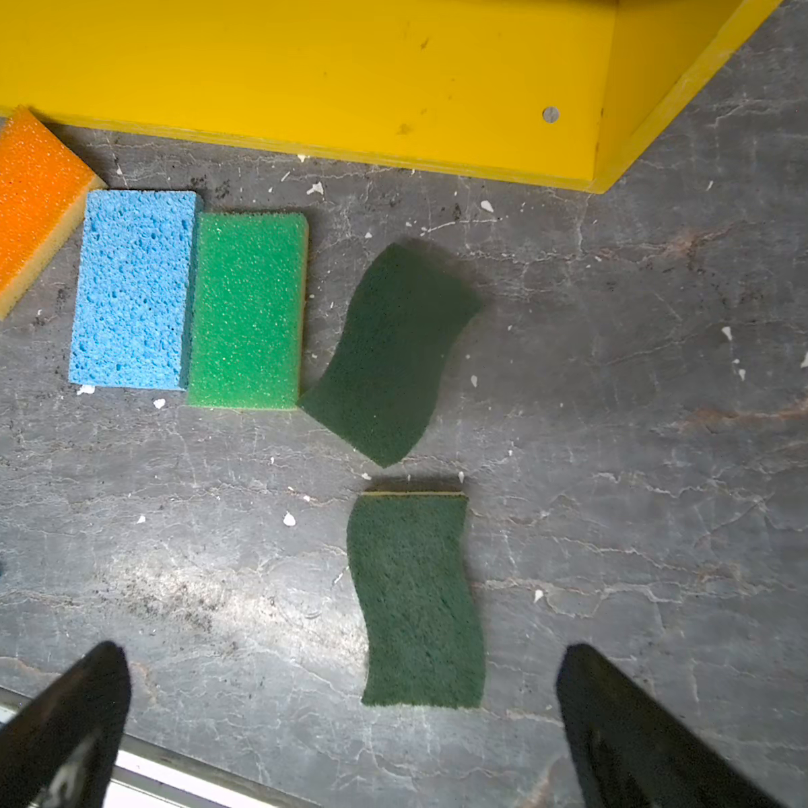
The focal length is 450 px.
> In the camera image, which one lacks the other on its right side: the bright green sponge near (250, 248) or the dark green sponge near (402, 528)?
the dark green sponge
> If the bright green sponge near (250, 248) is dragged toward the orange sponge near (7, 217), which side of the bright green sponge near (250, 248) leads, right or left?
left
